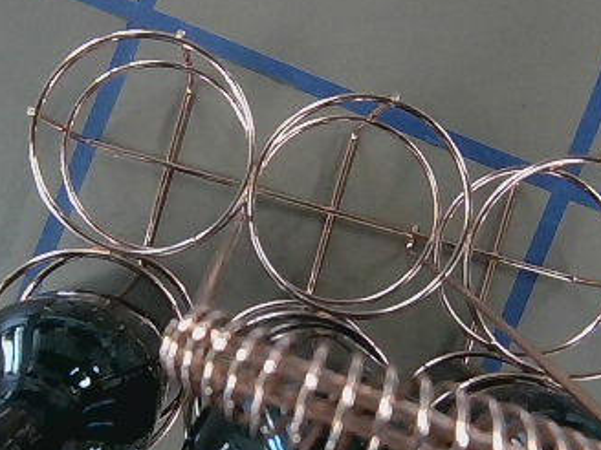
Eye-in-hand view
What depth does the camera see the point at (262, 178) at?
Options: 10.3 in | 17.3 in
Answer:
17.3 in
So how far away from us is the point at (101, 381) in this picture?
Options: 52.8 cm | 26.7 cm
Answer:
26.7 cm
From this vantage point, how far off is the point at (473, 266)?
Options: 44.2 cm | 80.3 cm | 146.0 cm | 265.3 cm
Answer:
44.2 cm
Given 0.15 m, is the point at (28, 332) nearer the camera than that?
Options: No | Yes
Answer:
No
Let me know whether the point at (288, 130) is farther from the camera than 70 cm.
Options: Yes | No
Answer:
No
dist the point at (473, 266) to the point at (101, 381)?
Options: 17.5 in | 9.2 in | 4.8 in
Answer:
9.2 in
